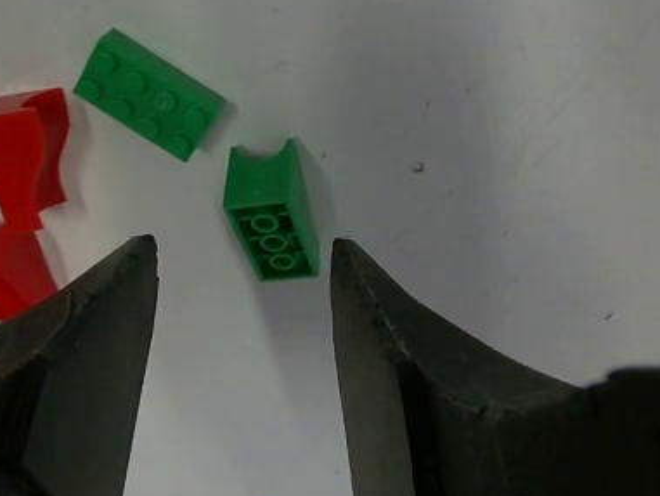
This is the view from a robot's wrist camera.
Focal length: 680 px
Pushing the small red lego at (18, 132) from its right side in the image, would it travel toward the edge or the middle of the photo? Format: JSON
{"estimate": "the edge"}

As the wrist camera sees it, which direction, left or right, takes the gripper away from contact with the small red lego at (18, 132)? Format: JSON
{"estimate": "right"}

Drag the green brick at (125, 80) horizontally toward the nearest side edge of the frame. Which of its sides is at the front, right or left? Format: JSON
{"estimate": "left"}

